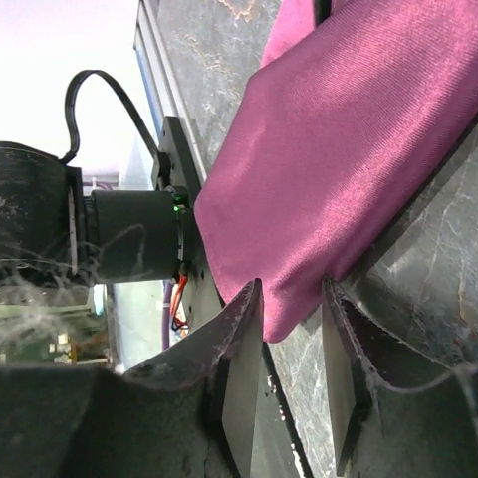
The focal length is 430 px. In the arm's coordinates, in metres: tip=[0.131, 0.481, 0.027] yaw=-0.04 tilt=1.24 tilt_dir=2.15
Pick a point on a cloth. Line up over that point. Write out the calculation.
Cloth: at (370, 90)
Where the gripper would land: (293, 288)
Error right in the picture ≈ 0.043 m
Error up in the picture ≈ 0.057 m
Picture right, in the arm's axes = (cos(yaw), sin(yaw)) = (cos(-0.04), sin(-0.04)) = (0.999, -0.040)
Picture up, in the arm's axes = (-sin(yaw), cos(yaw)) = (0.040, 0.999)
Move = error right × picture right + error up × picture up = 0.043 × (0.999, -0.040) + 0.057 × (0.040, 0.999) = (0.045, 0.055) m
Goal = tip + move = (0.131, 0.481) + (0.045, 0.055) = (0.176, 0.536) m
Distance to move = √(0.045² + 0.055²) = 0.071 m
Lined up before the move (within 0.02 m)? 0.071 ≥ 0.02, so no
